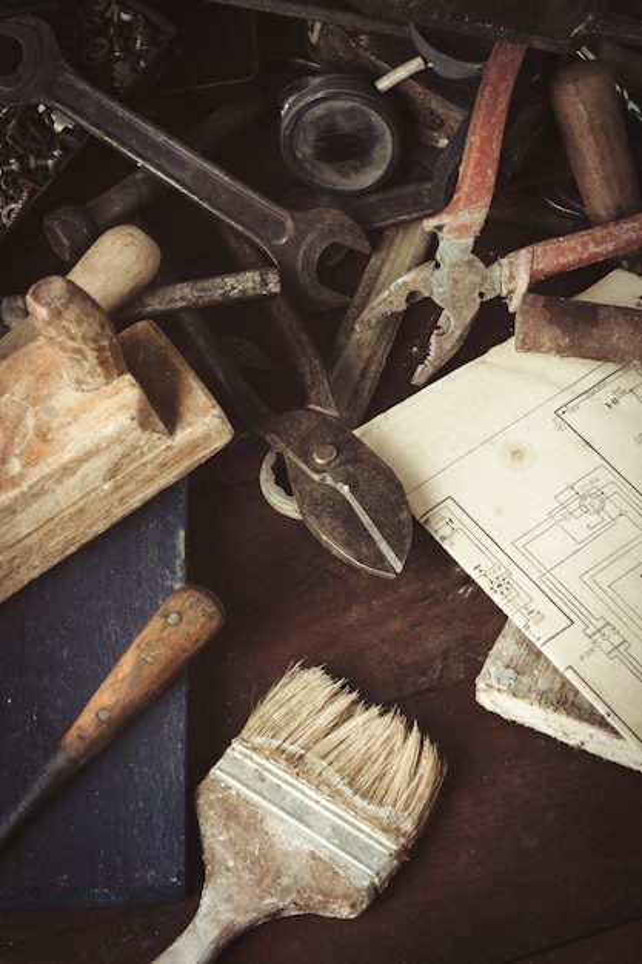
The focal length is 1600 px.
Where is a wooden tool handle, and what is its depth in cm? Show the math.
Position in the image: (145, 669)
Opposite edges: (70, 755), (211, 593)
Size in the image = √((211 - 70)² + (755 - 593)²) = 215 px
Physical size ≈ 10.1 cm
Depth = focal length × physical size / size in the image = 1600 × 10.1 / 215 = 75.2 cm
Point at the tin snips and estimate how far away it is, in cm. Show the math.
Position in the image: (317, 444)
Opposite edges: (219, 225), (394, 573)
Size in the image = √((394 - 219)² + (573 - 225)²) = 390 px
Physical size ≈ 19.0 cm
Depth = focal length × physical size / size in the image = 1600 × 19.0 / 390 = 77.9 cm
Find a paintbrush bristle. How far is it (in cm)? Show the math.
Position in the image: (348, 752)
Opposite edges: (264, 698), (433, 806)
Size in the image = √((433 - 264)² + (806 - 698)²) = 201 px
Physical size ≈ 9.5 cm
Depth = focal length × physical size / size in the image = 1600 × 9.5 / 201 = 75.6 cm
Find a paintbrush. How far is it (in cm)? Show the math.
Position in the image: (307, 810)
Opposite edges: (180, 961), (393, 709)
Size in the image = √((393 - 180)² + (961 - 709)²) = 330 px
Physical size ≈ 15.3 cm
Depth = focal length × physical size / size in the image = 1600 × 15.3 / 330 = 74.2 cm
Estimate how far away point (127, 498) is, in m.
0.79
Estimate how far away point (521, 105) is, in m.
0.83
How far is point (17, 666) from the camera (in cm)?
77.4
